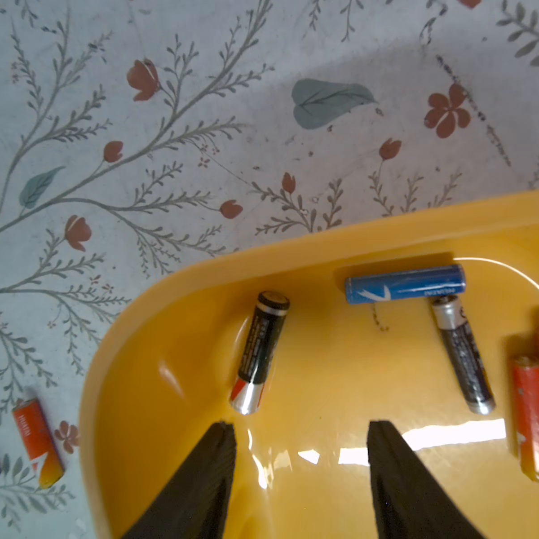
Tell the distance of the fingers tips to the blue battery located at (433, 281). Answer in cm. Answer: 6.6 cm
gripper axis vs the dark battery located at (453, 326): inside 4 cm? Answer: No
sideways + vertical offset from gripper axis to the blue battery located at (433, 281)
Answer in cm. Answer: Right by 4.5 cm, then up by 3.3 cm
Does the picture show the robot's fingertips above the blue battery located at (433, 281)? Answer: No
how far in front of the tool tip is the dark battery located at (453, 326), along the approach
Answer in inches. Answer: 1.0 in
